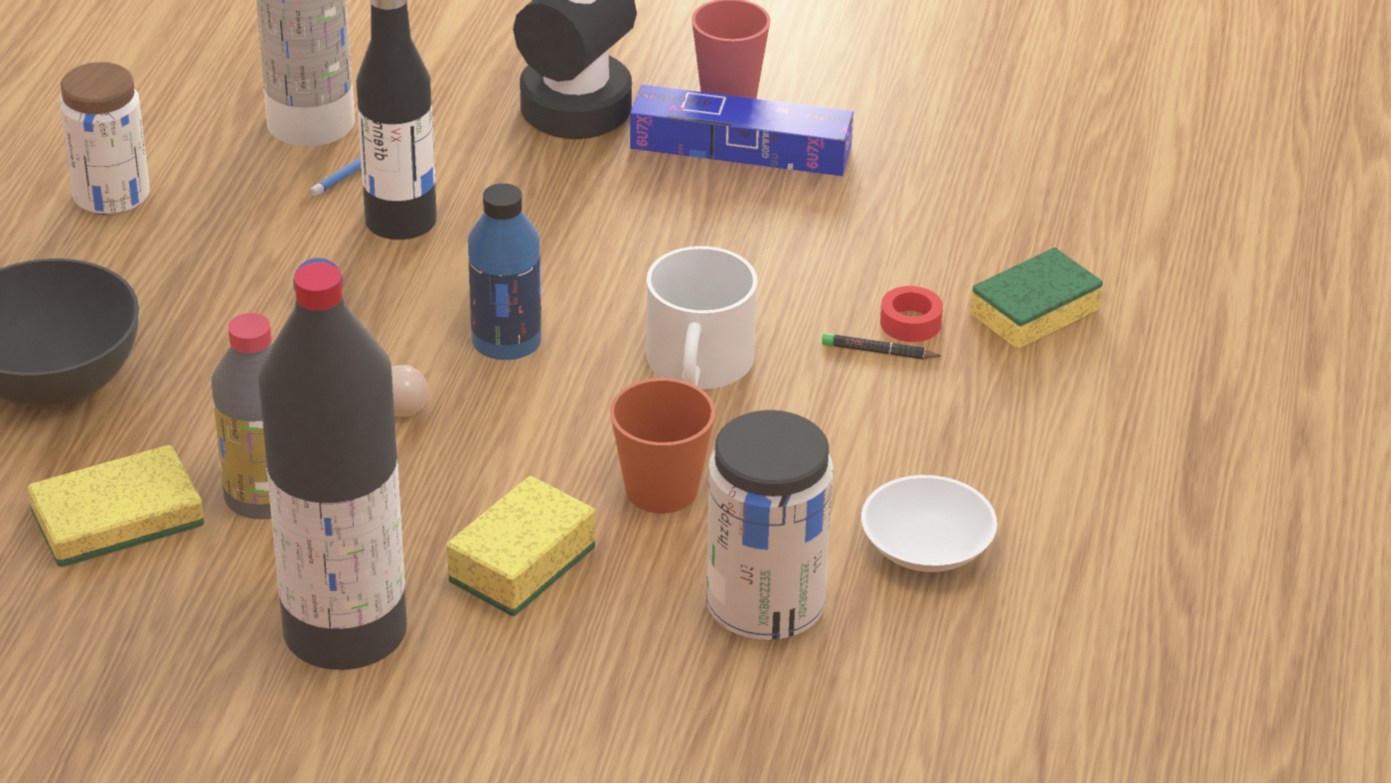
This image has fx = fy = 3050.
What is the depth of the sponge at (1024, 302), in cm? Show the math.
Real size ≈ 9.8 cm
Opposite edges: (983, 323), (1089, 271)
Size in pixels = √((1089 − 983)² + (323 − 271)²) = 118 px
Depth = focal length × real size ÷ size in pixels = 3050 × 9.8 ÷ 118 = 253.3 cm
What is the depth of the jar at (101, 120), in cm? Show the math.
Real size ≈ 12.6 cm
Opposite edges: (94, 63), (113, 214)
Size in pixels = √((113 − 94)² + (214 − 63)²) = 152 px
Depth = focal length × real size ÷ size in pixels = 3050 × 12.6 ÷ 152 = 252.8 cm
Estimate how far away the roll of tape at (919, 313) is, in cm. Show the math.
Real size ≈ 4.9 cm
Opposite edges: (880, 313), (942, 313)
Size in pixels = 942 − 880 = 62 px
Depth = focal length × real size ÷ size in pixels = 3050 × 4.9 ÷ 62 = 241.0 cm
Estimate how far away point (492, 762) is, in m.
2.06
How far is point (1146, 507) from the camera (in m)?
2.27
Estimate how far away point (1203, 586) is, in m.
2.21
